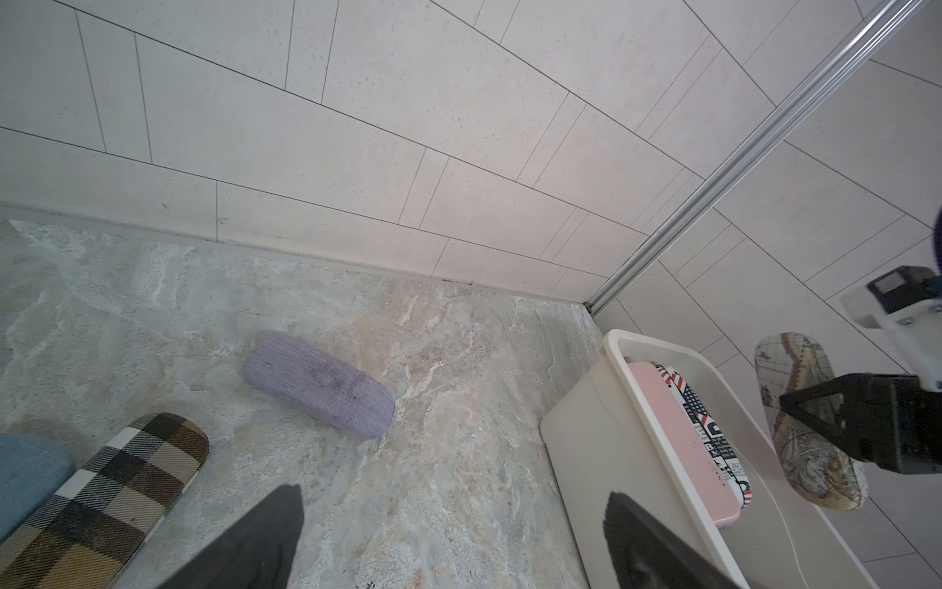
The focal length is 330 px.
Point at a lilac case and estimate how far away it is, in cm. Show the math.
Pixel: (318, 392)
Edges: (250, 349), (391, 422)
Span in the image = sqrt((391 - 250)^2 + (422 - 349)^2) = 159 px
Physical span ≈ 16.2 cm
Distance from the camera = focal length * physical span / span in the image = 330 * 16.2 / 159 = 33.6 cm
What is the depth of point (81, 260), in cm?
33.9
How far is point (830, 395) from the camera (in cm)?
31.7
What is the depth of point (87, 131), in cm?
34.7
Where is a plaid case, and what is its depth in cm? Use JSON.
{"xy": [107, 505], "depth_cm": 21.6}
